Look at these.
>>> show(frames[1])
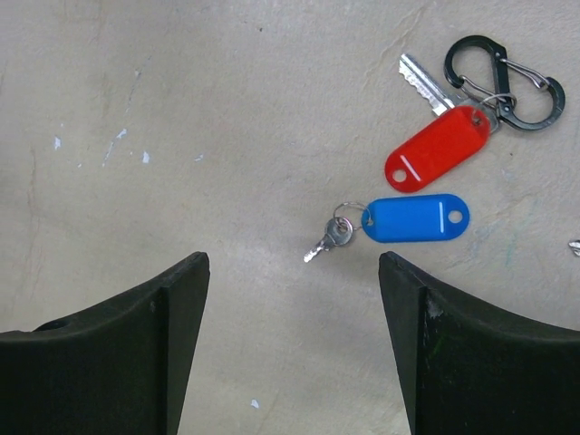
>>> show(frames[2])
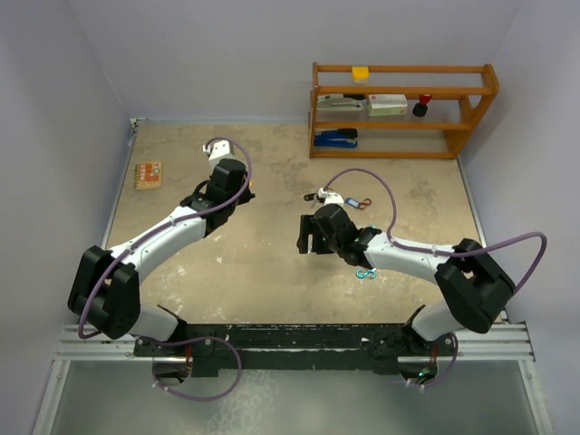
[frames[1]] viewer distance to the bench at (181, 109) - 199 mm
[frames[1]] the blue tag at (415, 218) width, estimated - 22 mm
